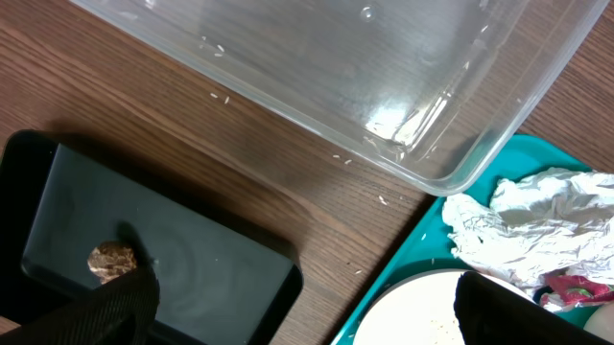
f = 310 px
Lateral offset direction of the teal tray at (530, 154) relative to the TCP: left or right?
Right
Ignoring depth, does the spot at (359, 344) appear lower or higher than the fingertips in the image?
Lower
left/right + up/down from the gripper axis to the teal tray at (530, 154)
Right by 19.1 centimeters / down by 3.0 centimeters
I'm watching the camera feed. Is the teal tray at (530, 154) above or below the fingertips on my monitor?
Above
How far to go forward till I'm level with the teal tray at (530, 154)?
About 17.5 centimeters
